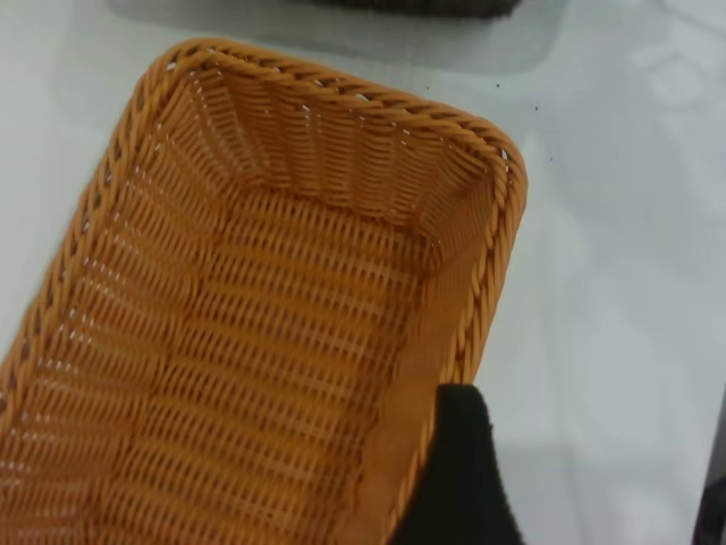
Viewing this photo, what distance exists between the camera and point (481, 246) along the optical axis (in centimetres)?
30.9

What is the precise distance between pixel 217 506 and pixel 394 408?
10.7 centimetres

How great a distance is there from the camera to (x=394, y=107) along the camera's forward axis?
0.33 meters

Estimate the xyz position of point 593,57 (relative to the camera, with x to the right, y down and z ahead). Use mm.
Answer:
(146, -147, 460)

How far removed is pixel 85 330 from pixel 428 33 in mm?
289

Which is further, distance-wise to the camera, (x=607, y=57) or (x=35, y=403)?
(x=607, y=57)

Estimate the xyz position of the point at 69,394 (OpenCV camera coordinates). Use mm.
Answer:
(-141, 53, 328)

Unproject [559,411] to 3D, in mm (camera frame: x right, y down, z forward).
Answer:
(103, 71, 380)

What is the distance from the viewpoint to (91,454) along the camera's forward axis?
355mm

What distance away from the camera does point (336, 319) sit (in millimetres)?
393

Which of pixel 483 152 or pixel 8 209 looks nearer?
pixel 483 152

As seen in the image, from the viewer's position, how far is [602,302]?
39.8 centimetres

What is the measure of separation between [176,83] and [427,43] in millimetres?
189

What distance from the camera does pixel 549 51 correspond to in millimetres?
462

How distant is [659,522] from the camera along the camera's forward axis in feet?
1.19

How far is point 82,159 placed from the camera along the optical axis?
458 mm

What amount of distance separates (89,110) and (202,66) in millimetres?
168

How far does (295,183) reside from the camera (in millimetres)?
414

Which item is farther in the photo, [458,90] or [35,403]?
[458,90]

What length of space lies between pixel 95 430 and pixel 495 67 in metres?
0.33

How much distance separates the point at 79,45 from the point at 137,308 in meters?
0.24
